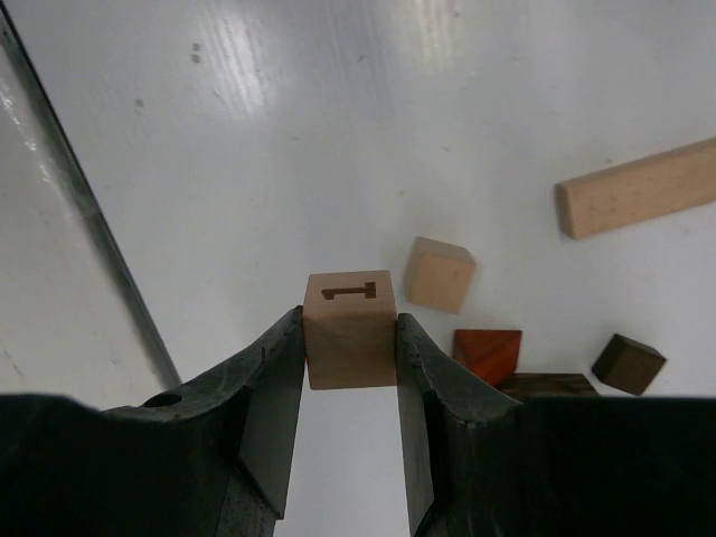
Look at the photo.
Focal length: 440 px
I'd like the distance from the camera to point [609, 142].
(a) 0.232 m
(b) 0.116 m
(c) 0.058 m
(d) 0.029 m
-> a
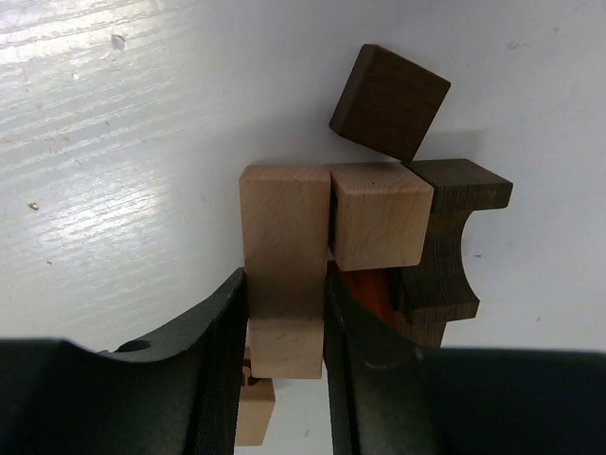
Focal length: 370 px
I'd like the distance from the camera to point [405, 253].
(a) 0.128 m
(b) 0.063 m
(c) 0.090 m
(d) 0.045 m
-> a
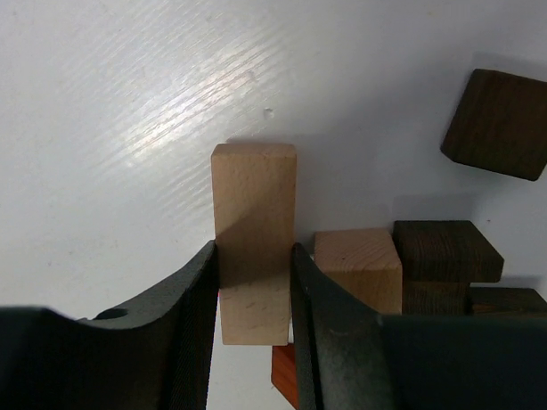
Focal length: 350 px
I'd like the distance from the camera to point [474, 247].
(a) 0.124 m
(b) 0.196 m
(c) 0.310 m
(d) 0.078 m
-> a
